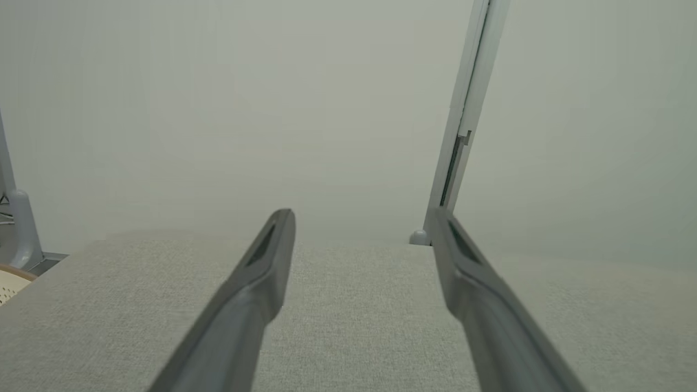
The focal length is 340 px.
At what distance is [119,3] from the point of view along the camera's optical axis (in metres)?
0.668

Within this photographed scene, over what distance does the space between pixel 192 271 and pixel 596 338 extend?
1.483 ft

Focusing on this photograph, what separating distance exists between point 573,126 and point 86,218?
1194 millimetres

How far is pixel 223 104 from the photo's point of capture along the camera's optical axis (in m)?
0.742

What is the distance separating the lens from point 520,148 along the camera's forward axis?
2.533ft

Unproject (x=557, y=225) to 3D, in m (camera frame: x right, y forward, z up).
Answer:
(0.548, 0.846, -0.079)

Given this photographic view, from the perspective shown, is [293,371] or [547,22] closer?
[293,371]

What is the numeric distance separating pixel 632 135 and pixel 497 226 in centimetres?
38.4

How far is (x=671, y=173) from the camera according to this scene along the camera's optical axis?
2.576ft

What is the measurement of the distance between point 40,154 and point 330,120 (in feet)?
2.207

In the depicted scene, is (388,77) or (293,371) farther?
(388,77)

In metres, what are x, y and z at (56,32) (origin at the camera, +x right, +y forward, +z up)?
(-0.592, 0.689, 0.331)

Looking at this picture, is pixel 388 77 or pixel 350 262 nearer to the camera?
pixel 350 262

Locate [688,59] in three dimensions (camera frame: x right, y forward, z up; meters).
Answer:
(0.770, 0.684, 0.311)

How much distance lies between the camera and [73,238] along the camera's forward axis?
87.4 centimetres

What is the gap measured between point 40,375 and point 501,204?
0.851 meters

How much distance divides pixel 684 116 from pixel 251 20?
1.013m

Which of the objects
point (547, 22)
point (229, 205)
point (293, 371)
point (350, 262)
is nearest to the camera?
point (293, 371)

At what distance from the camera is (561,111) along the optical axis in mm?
736

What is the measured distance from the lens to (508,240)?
86.7 centimetres

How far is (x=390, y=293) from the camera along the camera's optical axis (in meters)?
0.384

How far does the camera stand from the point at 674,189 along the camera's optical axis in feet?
2.625

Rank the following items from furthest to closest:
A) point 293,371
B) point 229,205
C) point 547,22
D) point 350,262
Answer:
point 229,205
point 547,22
point 350,262
point 293,371
